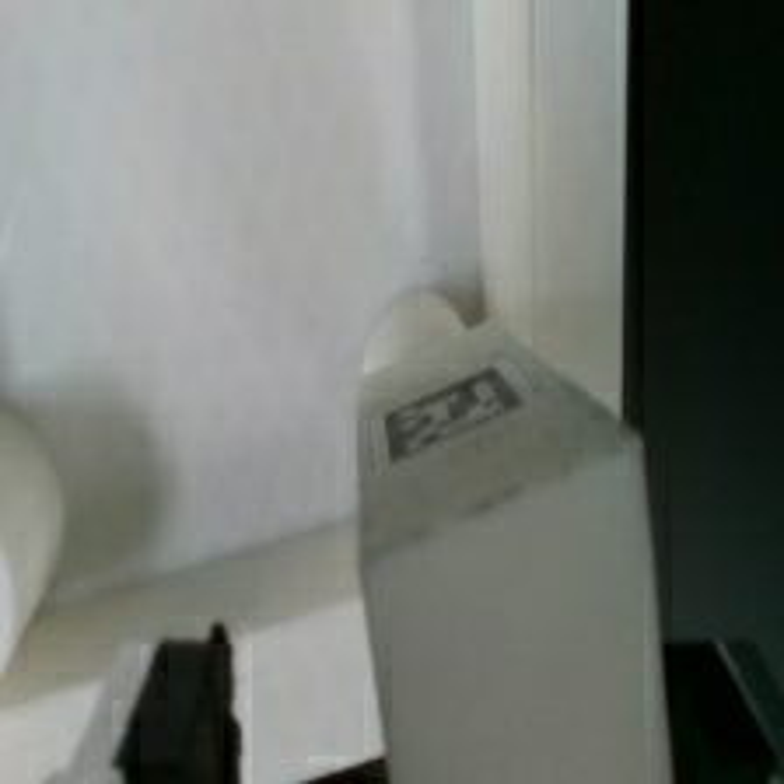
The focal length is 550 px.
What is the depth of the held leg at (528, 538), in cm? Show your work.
True size ~ 3.7 cm
Edge pixels: (363, 552), (649, 528)
Size in the image = sqrt((649 - 363)**2 + (552 - 528)**2) = 287 px
Depth = focal length * true size / size in the image = 550 * 3.7 / 287 = 7.1 cm
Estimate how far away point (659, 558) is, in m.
0.174
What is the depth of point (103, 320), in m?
0.141
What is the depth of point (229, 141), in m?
0.136
